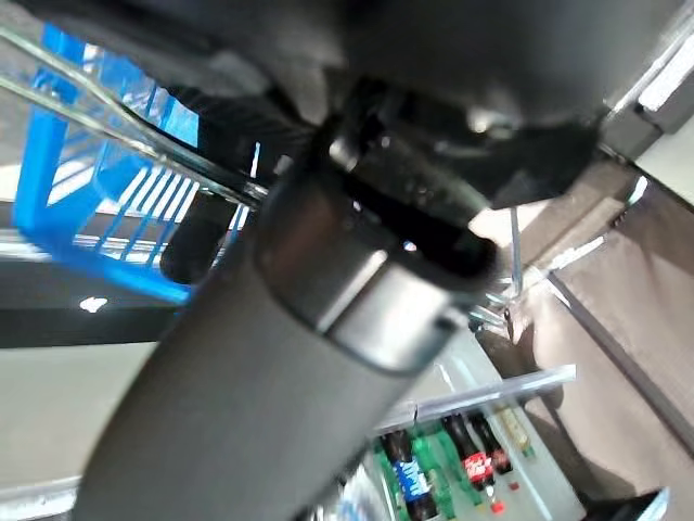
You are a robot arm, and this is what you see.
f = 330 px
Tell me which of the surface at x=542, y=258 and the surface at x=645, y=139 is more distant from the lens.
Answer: surface at x=542, y=258
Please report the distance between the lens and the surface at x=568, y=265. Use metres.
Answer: 1.33
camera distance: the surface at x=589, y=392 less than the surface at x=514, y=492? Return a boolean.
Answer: False
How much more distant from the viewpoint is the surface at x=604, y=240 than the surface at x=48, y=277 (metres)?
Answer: 0.68
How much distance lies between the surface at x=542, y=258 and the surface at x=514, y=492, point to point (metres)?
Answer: 0.82
